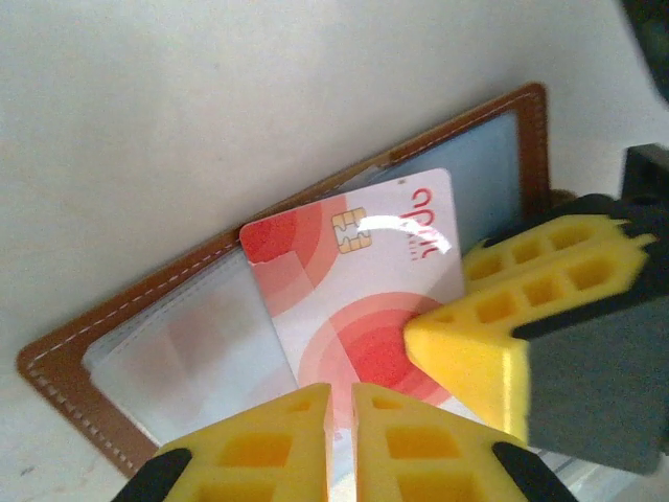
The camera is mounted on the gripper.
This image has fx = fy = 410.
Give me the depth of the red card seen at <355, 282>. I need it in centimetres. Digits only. 11.3
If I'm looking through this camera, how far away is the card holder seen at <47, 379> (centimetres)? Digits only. 9.3
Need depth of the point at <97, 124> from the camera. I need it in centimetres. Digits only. 8.3
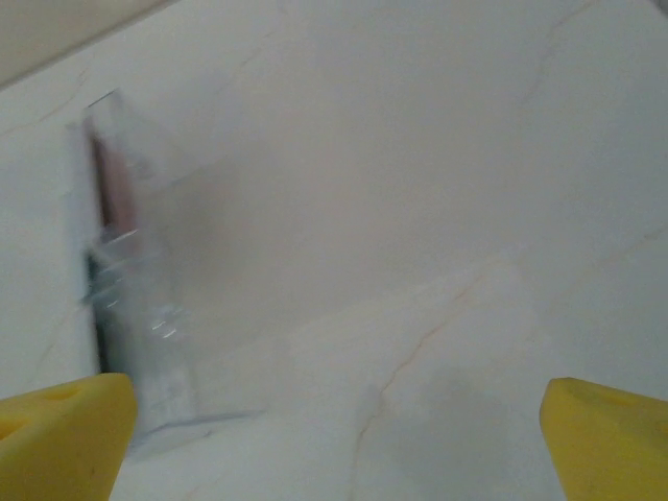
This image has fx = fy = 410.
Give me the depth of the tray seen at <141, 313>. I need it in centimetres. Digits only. 29.0
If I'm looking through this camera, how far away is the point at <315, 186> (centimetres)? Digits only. 30.4
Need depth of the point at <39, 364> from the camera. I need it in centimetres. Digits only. 31.5
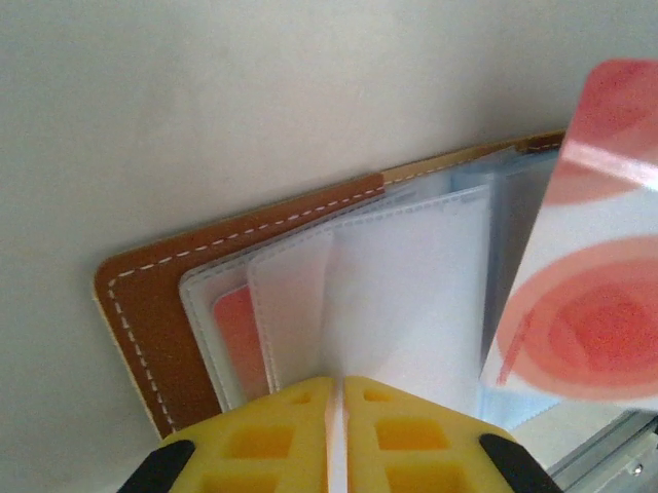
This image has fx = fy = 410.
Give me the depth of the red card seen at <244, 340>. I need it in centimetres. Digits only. 7.9
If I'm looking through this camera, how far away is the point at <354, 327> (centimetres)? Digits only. 9.0
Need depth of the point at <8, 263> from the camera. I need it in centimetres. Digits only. 6.1
